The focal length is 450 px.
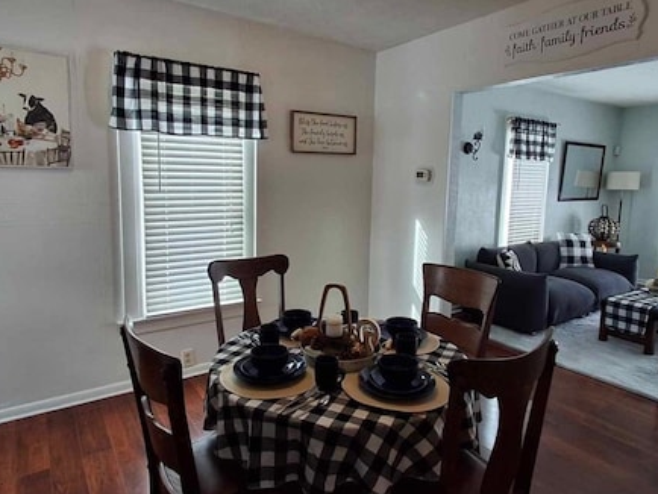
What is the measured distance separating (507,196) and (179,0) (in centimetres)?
375

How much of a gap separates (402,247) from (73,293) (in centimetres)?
235

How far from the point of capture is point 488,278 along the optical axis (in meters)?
2.01

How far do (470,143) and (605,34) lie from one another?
217 cm

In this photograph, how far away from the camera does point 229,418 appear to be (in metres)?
1.40

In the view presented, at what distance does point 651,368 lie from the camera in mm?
3378

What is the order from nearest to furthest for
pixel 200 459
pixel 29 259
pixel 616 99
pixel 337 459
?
1. pixel 337 459
2. pixel 200 459
3. pixel 29 259
4. pixel 616 99

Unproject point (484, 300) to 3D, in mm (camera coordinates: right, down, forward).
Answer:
(703, 239, 2017)

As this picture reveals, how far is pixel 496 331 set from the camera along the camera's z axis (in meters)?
4.26

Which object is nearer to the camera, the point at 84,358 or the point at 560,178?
the point at 84,358

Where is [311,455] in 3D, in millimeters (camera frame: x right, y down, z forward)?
(-48, 587, 1287)

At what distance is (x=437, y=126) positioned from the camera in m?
3.28

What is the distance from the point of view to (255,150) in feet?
10.4

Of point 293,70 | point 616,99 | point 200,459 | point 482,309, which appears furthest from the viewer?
point 616,99

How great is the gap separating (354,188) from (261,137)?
1010mm

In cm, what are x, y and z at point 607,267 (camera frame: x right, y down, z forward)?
(329, 23, 524)

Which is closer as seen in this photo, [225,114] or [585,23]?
[585,23]

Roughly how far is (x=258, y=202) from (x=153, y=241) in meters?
0.77

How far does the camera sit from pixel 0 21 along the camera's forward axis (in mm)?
2297

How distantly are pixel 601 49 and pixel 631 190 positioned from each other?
462cm

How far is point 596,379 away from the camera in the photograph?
3193 mm

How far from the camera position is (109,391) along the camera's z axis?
9.45 ft

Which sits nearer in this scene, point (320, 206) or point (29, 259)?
point (29, 259)
